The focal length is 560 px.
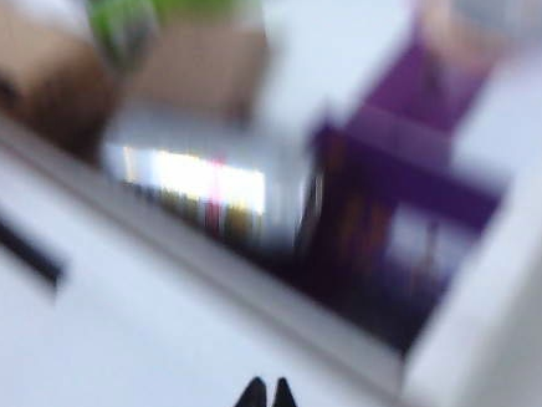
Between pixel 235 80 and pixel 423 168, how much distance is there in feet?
0.542

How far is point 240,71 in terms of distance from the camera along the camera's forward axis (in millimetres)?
432

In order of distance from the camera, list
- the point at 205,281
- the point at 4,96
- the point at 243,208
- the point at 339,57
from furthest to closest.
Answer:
the point at 339,57, the point at 4,96, the point at 243,208, the point at 205,281

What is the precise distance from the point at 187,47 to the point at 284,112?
99 mm

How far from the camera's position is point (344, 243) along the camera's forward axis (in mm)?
338

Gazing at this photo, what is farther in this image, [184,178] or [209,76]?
[209,76]

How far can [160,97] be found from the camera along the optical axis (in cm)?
43.0

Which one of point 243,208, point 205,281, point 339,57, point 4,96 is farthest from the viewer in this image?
point 339,57

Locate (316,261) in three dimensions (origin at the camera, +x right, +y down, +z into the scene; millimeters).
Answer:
(27, 34, 332)

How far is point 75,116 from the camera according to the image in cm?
43.3

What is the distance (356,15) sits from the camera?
0.492 meters

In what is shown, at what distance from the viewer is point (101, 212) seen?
0.246 m

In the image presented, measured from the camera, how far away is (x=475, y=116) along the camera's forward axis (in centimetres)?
40.4

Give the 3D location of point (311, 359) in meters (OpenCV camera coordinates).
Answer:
(0.014, 0.052, 0.194)

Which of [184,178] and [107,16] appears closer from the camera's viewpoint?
[184,178]

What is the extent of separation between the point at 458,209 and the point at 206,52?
237 millimetres

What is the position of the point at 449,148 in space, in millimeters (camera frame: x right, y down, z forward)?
(127, -39, 392)

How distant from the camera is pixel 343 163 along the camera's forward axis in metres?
0.368

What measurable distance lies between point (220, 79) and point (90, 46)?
97 millimetres

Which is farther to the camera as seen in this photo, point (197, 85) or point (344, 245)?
point (197, 85)

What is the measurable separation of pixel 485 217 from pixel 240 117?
0.187 metres

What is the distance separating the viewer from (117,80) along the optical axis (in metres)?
0.456

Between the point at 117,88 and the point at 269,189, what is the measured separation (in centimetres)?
21.4
